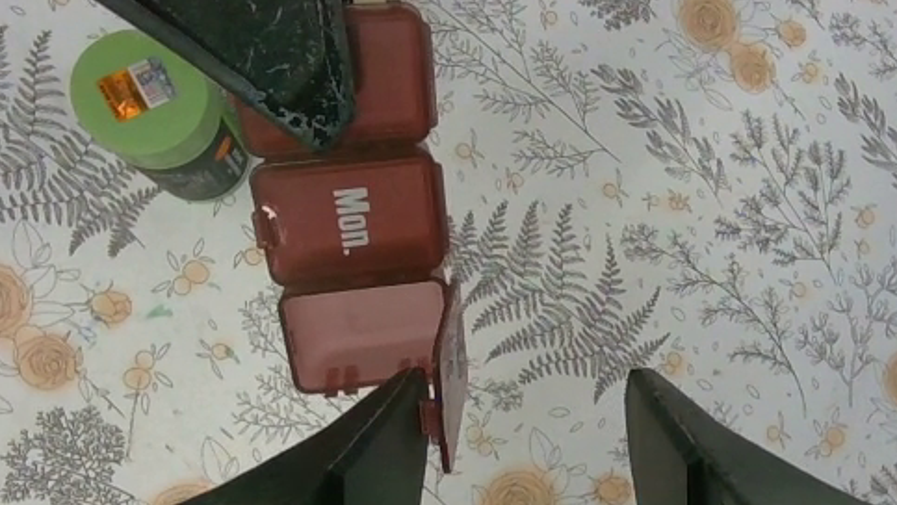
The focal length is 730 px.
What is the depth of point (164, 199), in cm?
37.6
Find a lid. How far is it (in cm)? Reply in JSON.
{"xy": [364, 220], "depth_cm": 15.6}
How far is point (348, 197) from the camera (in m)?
0.153
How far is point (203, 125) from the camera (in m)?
0.286
